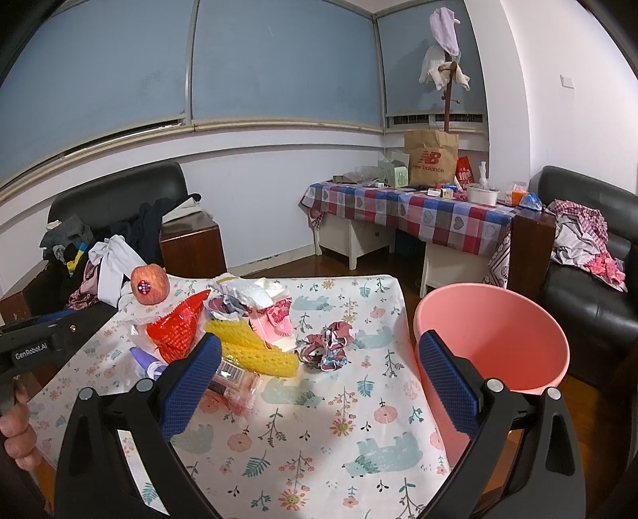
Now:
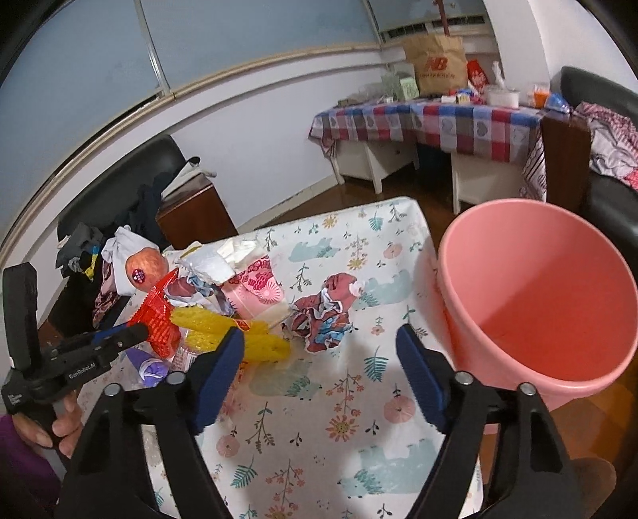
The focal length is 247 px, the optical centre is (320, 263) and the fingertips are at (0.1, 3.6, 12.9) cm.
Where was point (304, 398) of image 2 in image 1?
[310, 406]
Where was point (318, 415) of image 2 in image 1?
[322, 418]
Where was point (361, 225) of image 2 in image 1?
[353, 291]
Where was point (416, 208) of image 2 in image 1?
[397, 285]
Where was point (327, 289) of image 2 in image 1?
[330, 330]
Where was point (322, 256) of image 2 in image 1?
[320, 309]
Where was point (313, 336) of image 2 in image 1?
[323, 360]
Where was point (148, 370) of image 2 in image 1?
[159, 370]
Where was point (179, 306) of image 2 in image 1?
[219, 319]
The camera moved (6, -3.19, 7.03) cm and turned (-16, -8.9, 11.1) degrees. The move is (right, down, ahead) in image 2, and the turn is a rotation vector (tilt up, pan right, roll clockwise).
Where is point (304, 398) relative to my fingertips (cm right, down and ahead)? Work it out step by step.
Same point in image 1: (310, 406)
Lens distortion: too large to triangulate
Estimated depth ≈ 17.2 cm
Right of the camera ≈ -1.2 cm
Down from the camera ≈ 10.6 cm
From the fingertips = (right, down, depth) − fingertips = (-1.2, 10.6, 17.2) − (0.1, 3.6, 12.9) = (-1.3, 7.0, 4.3) cm
Would closing now pinch that exact spot? no
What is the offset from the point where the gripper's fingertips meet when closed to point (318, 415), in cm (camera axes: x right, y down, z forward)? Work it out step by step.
Same point in image 1: (322, 418)
Lens distortion: significant, but it mostly cancels in the depth
Corrected for the turn = (322, 418) rotated by (16, 8.9, -11.1) degrees = (379, 330)
Disparity in y = 330 − 415 = -85 px
Pixels from centre = 330 − 263 = 67 px
Depth = (focal length × move down − pixels from centre × move ahead) ÷ disparity = (247 × (-3.19) − 67 × 7.03) ÷ (-85) = (-787.93 − 471.01) ÷ (-85) = -1258.94 ÷ (-85) = 14.8 cm
Right of the camera ≈ -0.2 cm
Down from the camera ≈ 10.6 cm
From the fingertips = (right, down, depth) − fingertips = (-0.2, 10.6, 14.8) − (0.1, 3.6, 12.9) = (-0.3, 7.0, 1.9) cm
Would closing now pinch that exact spot? no
